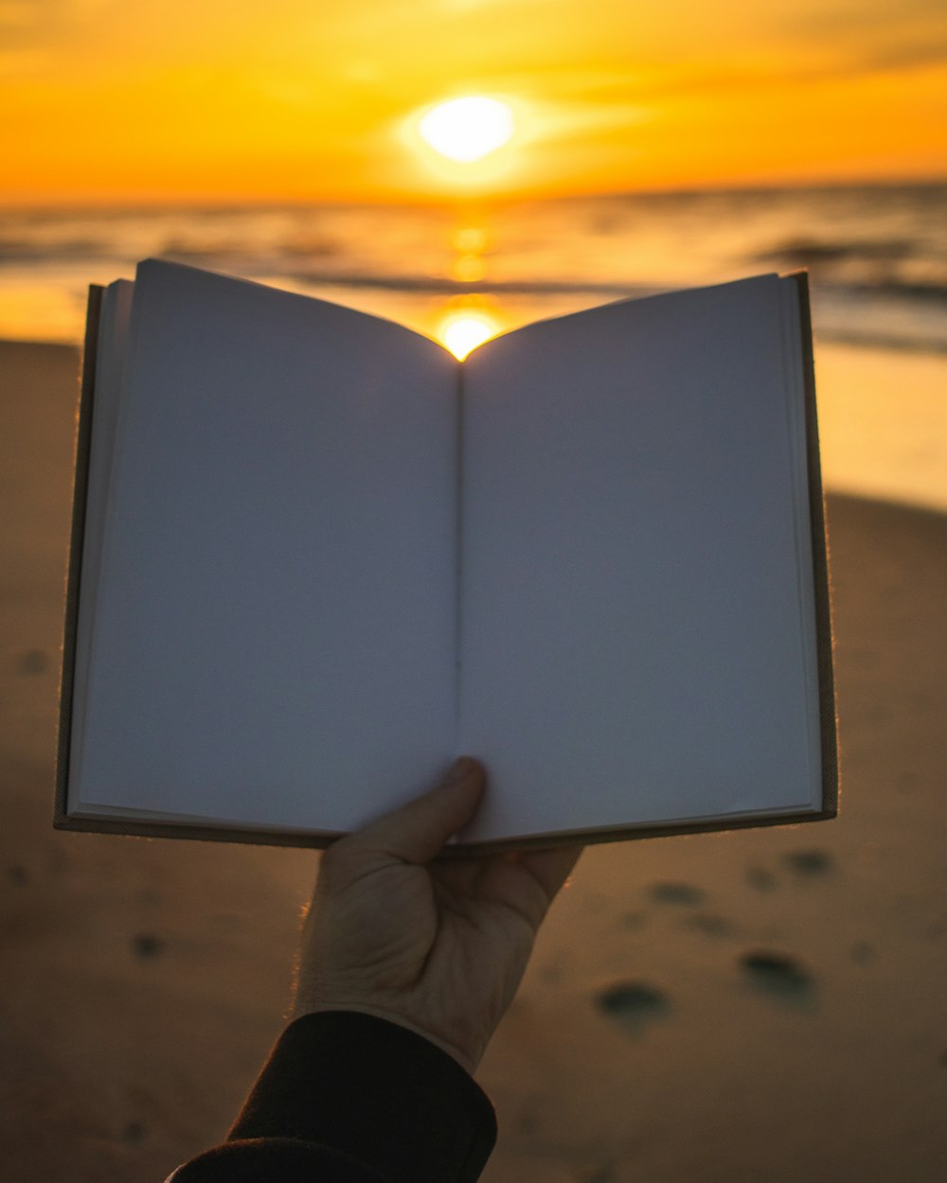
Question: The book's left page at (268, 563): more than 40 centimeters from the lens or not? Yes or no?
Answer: Yes.

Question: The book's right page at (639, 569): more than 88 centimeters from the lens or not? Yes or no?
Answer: No.

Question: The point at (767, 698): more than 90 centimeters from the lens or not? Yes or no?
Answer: No.

